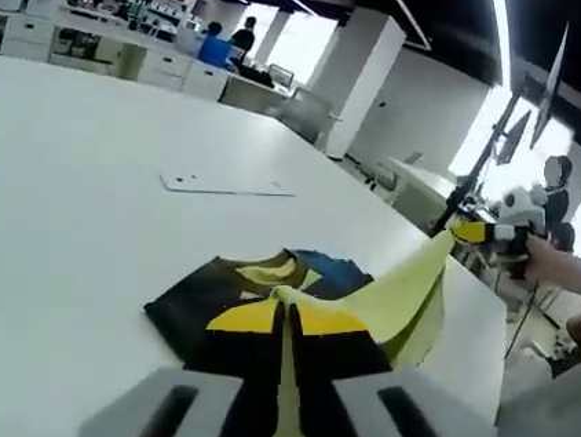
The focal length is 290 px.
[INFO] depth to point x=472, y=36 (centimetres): 291.3
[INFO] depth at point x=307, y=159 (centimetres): 91.5
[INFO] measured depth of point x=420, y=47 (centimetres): 427.3
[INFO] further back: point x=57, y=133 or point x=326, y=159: point x=326, y=159
